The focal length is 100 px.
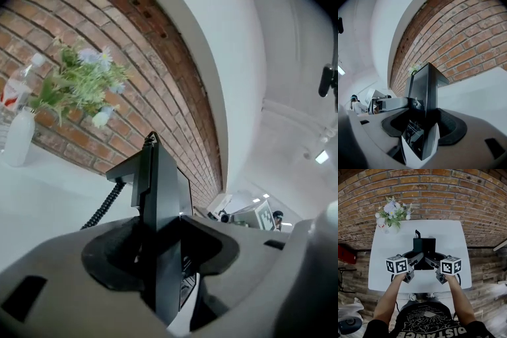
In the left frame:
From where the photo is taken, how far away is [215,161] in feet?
3.783

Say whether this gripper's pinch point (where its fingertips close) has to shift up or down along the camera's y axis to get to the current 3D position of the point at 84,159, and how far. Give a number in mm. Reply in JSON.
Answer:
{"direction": "up", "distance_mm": 87}

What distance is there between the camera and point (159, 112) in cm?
41.9

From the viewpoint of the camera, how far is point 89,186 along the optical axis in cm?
27.5

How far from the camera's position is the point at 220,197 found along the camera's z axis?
2563 millimetres

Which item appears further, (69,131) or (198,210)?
(198,210)

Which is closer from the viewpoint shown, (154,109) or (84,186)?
(84,186)

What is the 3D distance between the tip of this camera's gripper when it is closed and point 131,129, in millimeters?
373

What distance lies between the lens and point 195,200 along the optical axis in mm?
1429

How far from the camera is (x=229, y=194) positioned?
2731mm

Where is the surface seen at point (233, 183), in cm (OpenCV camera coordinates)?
(156.5, 35.8, 222.9)

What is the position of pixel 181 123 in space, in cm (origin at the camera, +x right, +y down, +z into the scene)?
(7.1, -25.7, 53.2)

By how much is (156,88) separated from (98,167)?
0.415m

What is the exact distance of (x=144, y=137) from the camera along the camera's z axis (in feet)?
1.424

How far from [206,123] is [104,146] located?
670 millimetres

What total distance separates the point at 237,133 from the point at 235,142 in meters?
0.101

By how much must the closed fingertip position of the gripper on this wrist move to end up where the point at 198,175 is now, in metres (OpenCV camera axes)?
(0.310, 0.013, 0.923)

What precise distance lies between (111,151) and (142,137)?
0.152 meters

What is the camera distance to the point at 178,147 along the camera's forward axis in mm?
615

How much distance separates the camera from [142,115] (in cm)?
37.5

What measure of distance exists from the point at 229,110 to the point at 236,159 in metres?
0.944

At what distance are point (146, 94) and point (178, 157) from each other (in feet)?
1.371

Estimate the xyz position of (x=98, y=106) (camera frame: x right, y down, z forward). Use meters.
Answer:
(-0.150, -0.138, 0.165)

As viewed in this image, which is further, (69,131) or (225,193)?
(225,193)

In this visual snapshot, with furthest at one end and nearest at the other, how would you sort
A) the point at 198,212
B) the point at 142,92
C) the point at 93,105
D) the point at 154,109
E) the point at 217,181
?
the point at 217,181 > the point at 198,212 > the point at 154,109 > the point at 142,92 > the point at 93,105

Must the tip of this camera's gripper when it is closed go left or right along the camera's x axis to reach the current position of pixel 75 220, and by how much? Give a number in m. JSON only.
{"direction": "left", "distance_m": 0.224}

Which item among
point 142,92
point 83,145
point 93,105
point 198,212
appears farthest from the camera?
point 198,212
